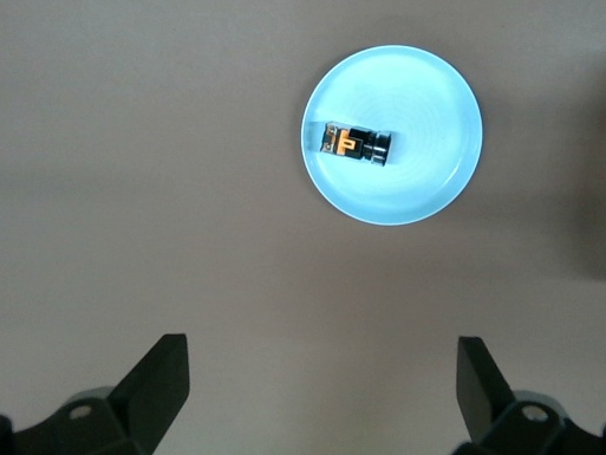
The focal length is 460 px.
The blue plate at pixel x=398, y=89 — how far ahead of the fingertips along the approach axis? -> 32.0 centimeters.
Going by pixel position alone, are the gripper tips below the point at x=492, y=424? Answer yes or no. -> No.
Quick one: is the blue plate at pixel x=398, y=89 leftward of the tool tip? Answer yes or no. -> No.
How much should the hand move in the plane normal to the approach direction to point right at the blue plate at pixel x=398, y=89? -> Right 5.9 centimeters, then up 13.7 centimeters.
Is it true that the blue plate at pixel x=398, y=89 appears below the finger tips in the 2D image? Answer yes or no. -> No.
